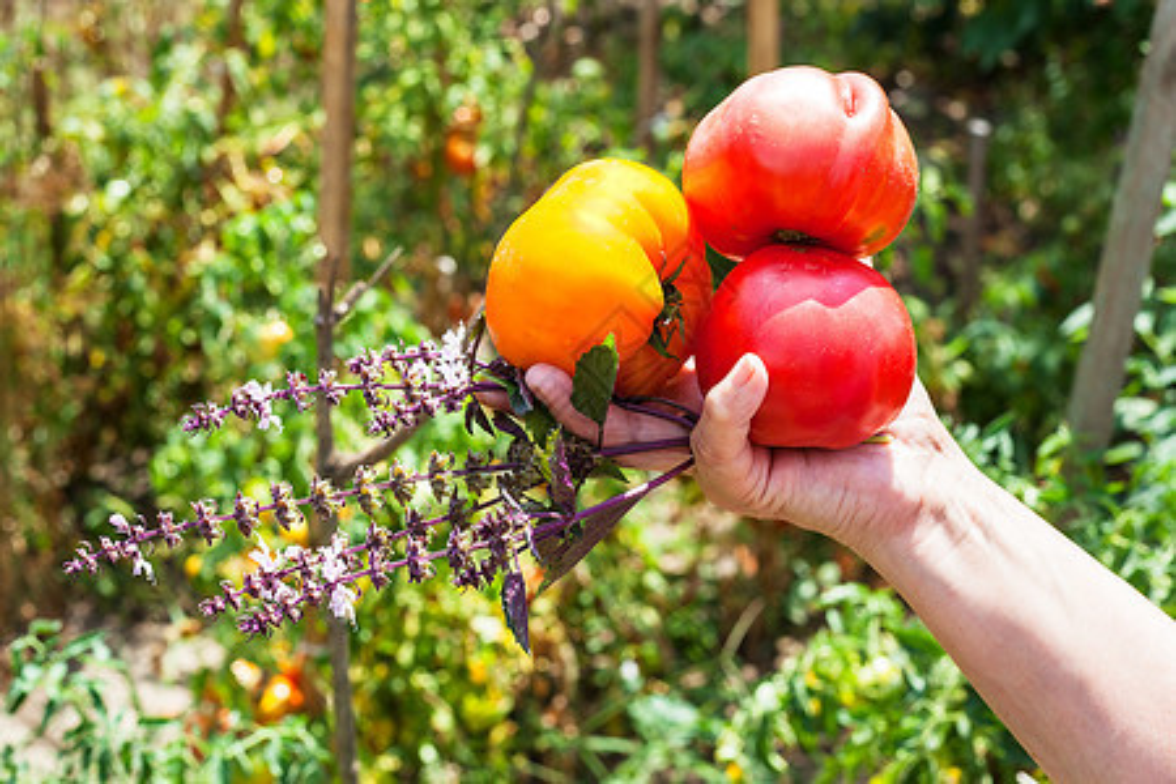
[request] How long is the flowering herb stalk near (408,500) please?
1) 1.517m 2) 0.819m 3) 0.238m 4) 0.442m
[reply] 3
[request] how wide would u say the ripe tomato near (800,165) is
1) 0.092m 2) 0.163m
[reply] 1
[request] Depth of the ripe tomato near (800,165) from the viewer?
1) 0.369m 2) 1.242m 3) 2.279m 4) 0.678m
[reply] 4
